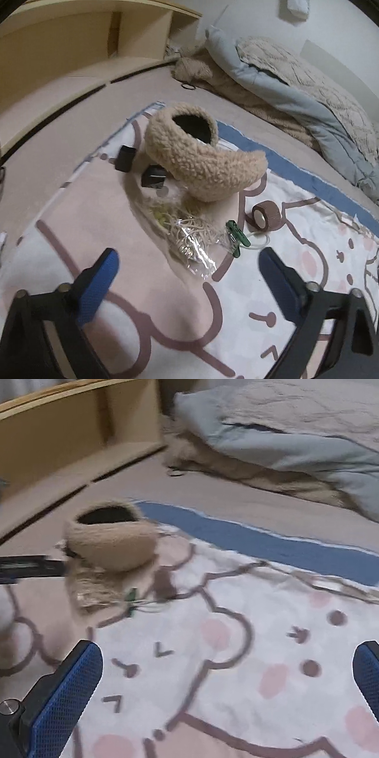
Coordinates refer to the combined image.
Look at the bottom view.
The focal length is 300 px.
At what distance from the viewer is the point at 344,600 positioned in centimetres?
35.4

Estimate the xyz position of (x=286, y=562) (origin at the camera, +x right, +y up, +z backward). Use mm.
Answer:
(149, 8, -444)

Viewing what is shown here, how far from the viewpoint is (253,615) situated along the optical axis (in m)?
0.385

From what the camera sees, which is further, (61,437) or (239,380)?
(239,380)

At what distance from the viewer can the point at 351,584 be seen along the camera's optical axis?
1.168ft

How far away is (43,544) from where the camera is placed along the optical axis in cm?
58.0

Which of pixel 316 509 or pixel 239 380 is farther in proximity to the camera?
pixel 239 380

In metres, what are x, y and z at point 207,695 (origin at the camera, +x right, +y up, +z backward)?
(0.016, -0.136, -0.299)

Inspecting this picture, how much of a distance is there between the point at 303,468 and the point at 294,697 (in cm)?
51.5

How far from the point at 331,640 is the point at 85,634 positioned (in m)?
0.323

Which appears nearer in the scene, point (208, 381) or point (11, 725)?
point (11, 725)

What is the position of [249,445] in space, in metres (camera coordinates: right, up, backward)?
(0.136, 0.291, -0.651)

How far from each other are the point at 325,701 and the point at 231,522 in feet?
1.262

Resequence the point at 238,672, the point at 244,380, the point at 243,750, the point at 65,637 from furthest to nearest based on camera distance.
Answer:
the point at 244,380 → the point at 65,637 → the point at 238,672 → the point at 243,750

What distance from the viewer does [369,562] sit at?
1.363 feet

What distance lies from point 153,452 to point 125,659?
0.803 m

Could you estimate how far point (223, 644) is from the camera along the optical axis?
0.355 meters

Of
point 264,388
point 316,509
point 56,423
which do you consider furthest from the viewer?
point 56,423

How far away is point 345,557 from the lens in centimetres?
43.6

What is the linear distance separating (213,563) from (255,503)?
9.73 inches

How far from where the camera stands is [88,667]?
0.101 m

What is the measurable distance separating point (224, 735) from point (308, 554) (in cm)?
32.0

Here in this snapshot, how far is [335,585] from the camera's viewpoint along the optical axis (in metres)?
0.368
